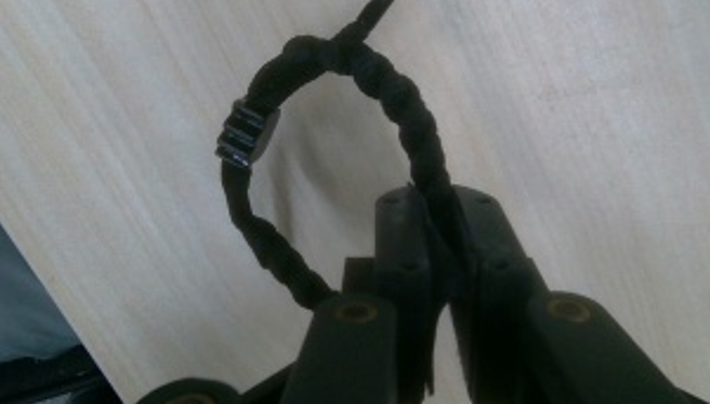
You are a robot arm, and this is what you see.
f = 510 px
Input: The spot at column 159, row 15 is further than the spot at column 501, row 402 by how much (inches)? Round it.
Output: about 2 inches
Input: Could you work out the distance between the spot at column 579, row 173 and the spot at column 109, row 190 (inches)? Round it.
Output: about 5 inches
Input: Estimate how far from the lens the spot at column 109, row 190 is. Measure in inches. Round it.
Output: about 6 inches
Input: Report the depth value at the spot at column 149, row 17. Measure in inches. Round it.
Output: about 5 inches
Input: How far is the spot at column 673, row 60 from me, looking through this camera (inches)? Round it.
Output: about 5 inches
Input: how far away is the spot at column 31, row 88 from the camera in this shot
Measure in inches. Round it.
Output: about 6 inches
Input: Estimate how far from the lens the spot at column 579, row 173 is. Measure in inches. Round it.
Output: about 6 inches
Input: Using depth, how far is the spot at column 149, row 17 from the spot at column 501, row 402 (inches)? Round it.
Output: about 5 inches
